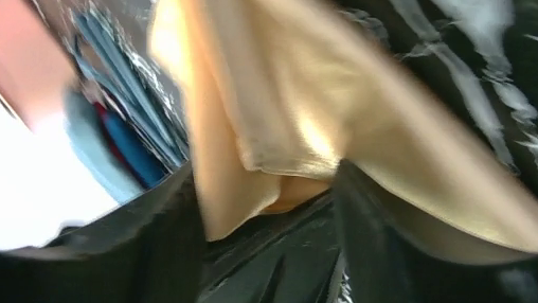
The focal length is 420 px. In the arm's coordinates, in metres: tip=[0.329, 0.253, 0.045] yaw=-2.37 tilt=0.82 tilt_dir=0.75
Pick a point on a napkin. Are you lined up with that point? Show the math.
Napkin: pixel (280, 97)
Going straight down, the gripper lands at: (326, 121)
Error right in the picture: about 0.000 m
Error up in the picture: about 0.032 m
Picture right, in the arm's axes = (cos(yaw), sin(yaw)) = (cos(-2.37), sin(-2.37)) = (-0.717, -0.697)
Picture up, in the arm's axes = (-sin(yaw), cos(yaw)) = (0.697, -0.717)
Move = error right * picture right + error up * picture up = 0.000 * (-0.717, -0.697) + 0.032 * (0.697, -0.717) = (0.022, -0.023) m
New position = tip + move = (0.329, 0.253) + (0.022, -0.023) = (0.351, 0.230) m
Distance to move = sqrt(0.022^2 + (-0.023)^2) = 0.032 m
Lined up (within 0.02 m)? 0.032 >= 0.02, so no
